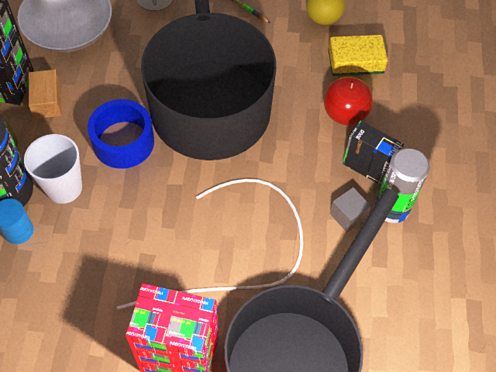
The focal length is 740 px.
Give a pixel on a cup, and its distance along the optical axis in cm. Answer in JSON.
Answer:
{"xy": [53, 164], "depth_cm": 109.9}

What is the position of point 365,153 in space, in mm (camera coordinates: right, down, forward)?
(172, -48, 1082)

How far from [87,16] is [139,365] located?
63.0 cm

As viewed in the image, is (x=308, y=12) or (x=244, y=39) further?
(x=308, y=12)

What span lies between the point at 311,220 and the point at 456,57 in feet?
1.327

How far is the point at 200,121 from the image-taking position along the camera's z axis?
1042mm

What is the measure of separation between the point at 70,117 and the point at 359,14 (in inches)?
20.83

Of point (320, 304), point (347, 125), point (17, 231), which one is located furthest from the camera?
point (347, 125)

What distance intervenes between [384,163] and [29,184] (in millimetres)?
524

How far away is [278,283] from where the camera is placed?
104.0cm

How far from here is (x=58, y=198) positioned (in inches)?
42.42

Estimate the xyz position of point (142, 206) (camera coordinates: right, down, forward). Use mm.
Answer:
(-157, 31, 1100)

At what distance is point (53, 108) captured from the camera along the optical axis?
1.156 m

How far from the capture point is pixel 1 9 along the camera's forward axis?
105.7 centimetres

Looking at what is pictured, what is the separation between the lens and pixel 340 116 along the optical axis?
1.135 m

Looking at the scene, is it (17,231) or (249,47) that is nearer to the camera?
(17,231)

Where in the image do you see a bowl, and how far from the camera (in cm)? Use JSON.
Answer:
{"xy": [63, 22], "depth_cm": 126.4}

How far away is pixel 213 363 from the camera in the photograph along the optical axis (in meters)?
0.987

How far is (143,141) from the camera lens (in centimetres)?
109.9
